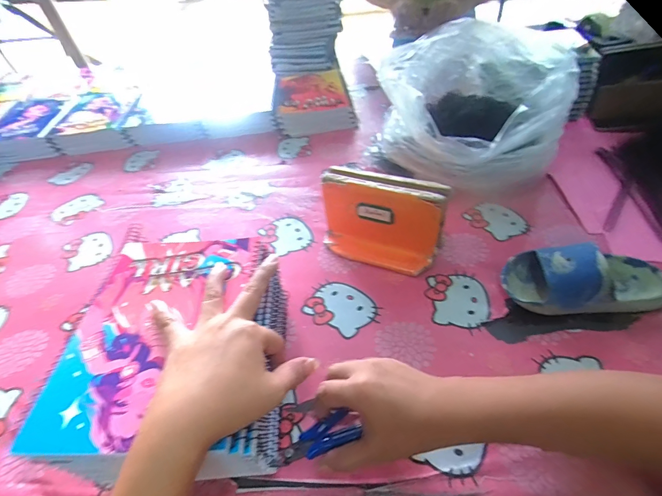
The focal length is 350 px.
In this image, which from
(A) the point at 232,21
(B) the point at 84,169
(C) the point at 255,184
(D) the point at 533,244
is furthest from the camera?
(A) the point at 232,21

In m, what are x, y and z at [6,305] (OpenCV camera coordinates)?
(-0.459, 0.081, 0.487)

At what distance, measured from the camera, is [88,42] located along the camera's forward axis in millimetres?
1542

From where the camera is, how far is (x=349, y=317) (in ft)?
1.413

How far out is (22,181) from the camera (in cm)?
71.4

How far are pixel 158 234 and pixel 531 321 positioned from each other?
54.7cm

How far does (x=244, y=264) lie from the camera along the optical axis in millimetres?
341

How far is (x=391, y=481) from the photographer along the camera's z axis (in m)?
0.310

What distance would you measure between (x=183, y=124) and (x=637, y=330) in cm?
83.8

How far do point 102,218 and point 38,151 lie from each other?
0.335 meters

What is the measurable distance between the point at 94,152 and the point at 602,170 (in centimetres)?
99.4

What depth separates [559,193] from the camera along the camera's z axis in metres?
0.540

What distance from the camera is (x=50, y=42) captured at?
5.717ft

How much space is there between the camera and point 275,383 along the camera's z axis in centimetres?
25.2

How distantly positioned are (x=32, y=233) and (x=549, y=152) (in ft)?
2.797

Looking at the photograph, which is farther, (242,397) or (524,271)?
(524,271)

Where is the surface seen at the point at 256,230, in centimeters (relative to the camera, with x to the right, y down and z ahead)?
(-11.8, -2.8, 54.8)

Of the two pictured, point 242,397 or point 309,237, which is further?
point 309,237

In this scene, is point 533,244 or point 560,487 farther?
point 533,244

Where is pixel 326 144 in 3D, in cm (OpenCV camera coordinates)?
(-1.0, -21.4, 71.3)

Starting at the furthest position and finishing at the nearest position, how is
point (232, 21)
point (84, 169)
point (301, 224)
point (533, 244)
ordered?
1. point (232, 21)
2. point (84, 169)
3. point (301, 224)
4. point (533, 244)

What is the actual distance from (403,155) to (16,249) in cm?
65.0

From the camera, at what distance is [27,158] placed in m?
0.759
